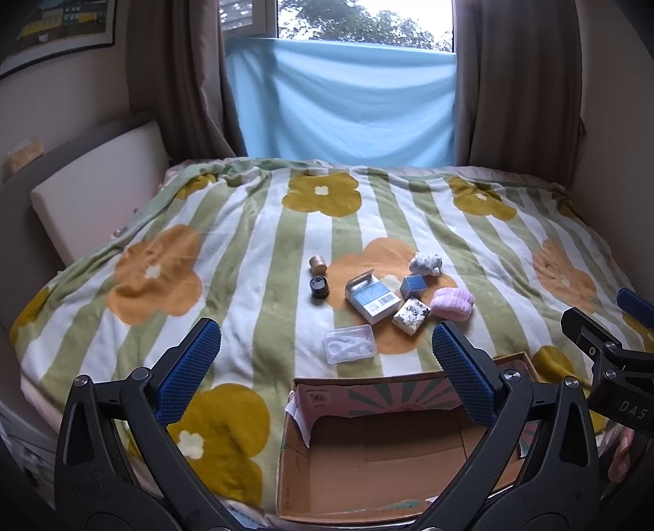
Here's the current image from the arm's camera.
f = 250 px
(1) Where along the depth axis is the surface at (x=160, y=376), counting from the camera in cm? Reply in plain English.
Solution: The scene depth at the surface at (x=160, y=376) is 6.8 centimetres.
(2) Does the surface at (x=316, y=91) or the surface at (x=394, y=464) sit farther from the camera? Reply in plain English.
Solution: Of the surface at (x=316, y=91) and the surface at (x=394, y=464), the one farther from the camera is the surface at (x=316, y=91).
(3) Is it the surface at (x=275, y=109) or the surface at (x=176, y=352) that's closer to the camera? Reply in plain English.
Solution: The surface at (x=275, y=109) and the surface at (x=176, y=352) differ in depth, and the closer of them is the surface at (x=176, y=352).
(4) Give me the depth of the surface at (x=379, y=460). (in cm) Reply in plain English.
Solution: The distance from the camera to the surface at (x=379, y=460) is 26.1 centimetres.
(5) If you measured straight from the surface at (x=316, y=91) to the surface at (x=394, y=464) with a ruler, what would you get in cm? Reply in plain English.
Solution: Measured point to point, the surface at (x=316, y=91) and the surface at (x=394, y=464) are 113.9 centimetres apart.
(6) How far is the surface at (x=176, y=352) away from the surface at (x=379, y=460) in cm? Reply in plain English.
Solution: From the surface at (x=176, y=352) to the surface at (x=379, y=460) it is 32.7 centimetres.
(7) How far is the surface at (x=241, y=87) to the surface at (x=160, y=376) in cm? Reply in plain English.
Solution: Measured point to point, the surface at (x=241, y=87) and the surface at (x=160, y=376) are 116.3 centimetres apart.
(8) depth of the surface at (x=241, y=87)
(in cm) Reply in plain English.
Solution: The scene depth at the surface at (x=241, y=87) is 86.4 centimetres.
